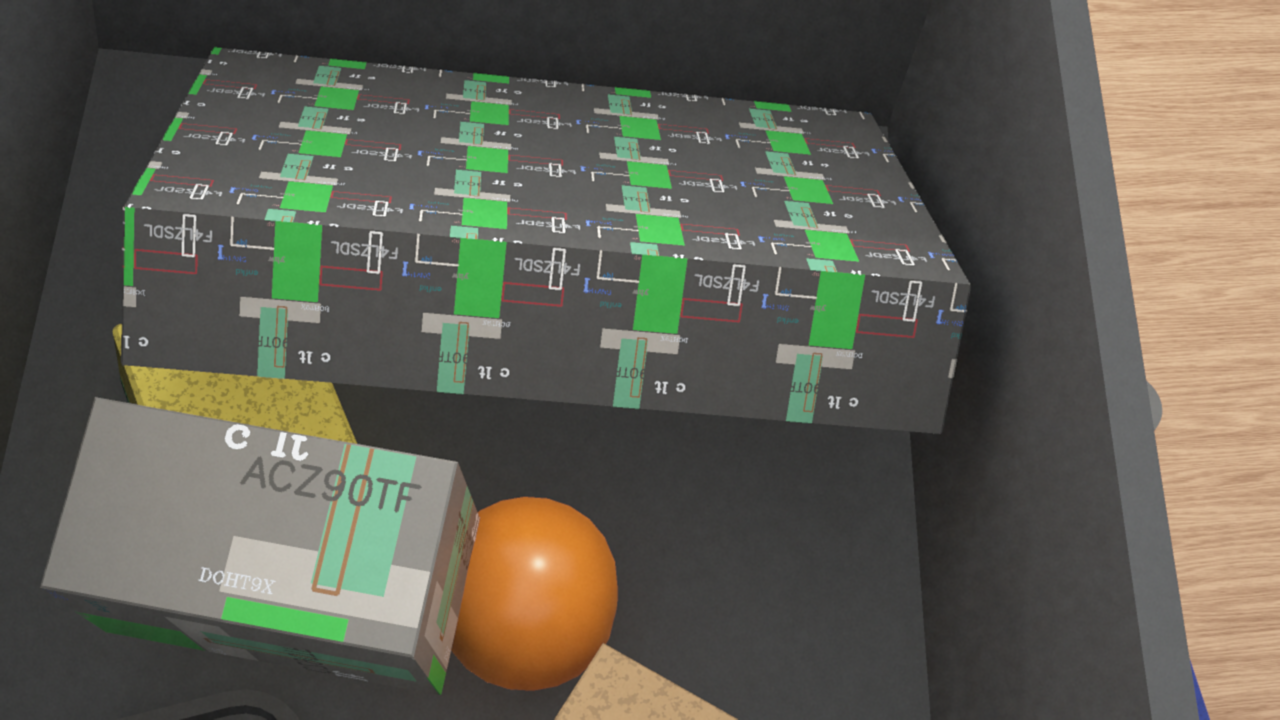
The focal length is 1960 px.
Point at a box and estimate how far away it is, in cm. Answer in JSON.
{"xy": [539, 245], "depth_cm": 67.2}
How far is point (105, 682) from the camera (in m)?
0.736
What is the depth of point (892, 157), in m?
0.820
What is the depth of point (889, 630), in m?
0.791
